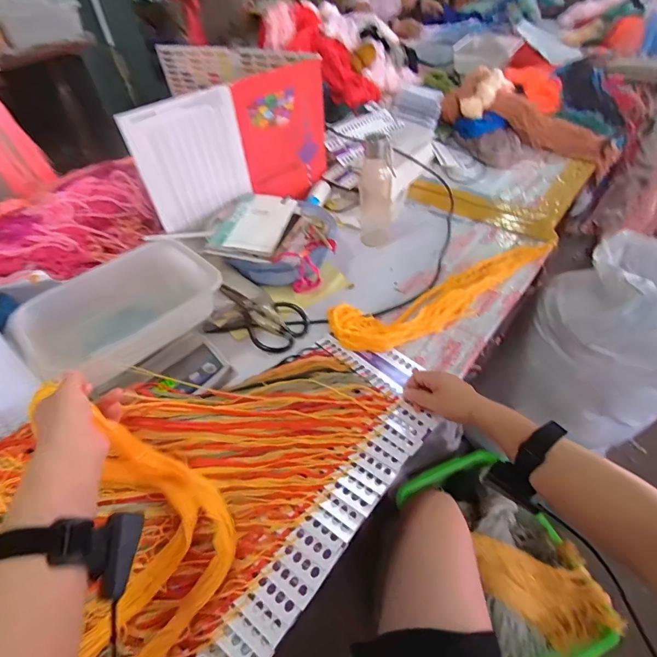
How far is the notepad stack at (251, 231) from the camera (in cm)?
83.8
